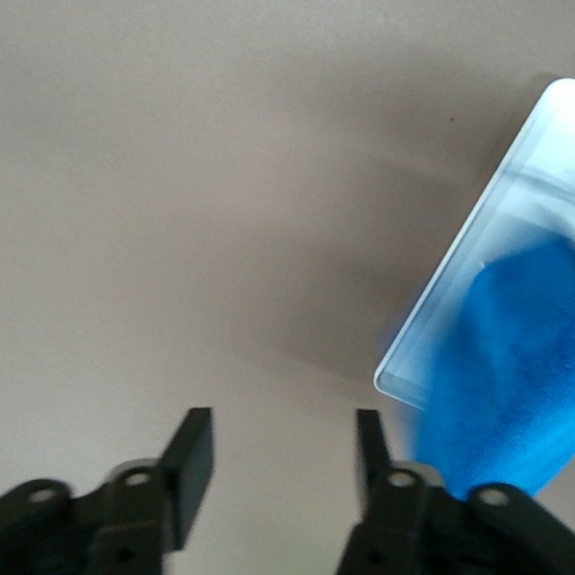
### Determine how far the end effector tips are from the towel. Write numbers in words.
one hundred twenty-four millimetres

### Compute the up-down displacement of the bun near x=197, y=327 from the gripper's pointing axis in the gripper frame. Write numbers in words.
no bun in this image

